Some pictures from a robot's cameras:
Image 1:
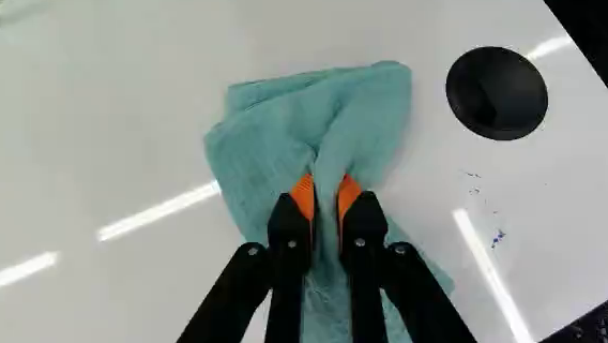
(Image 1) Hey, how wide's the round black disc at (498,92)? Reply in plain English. roughly 3.5 inches
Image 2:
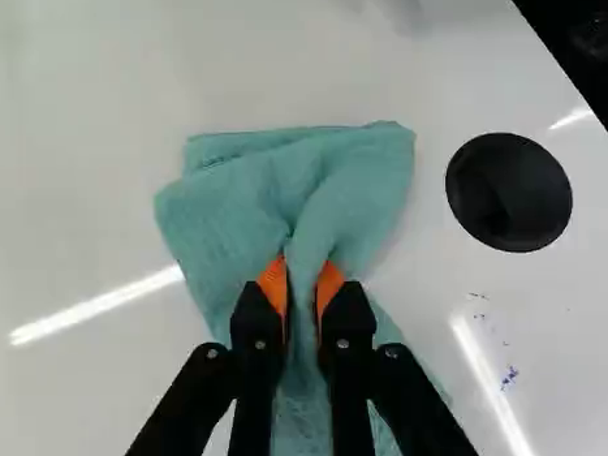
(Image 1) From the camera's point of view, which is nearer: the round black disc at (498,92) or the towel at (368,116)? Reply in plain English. It looks like the towel is nearer.
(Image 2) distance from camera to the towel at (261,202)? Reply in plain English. 7.8 inches.
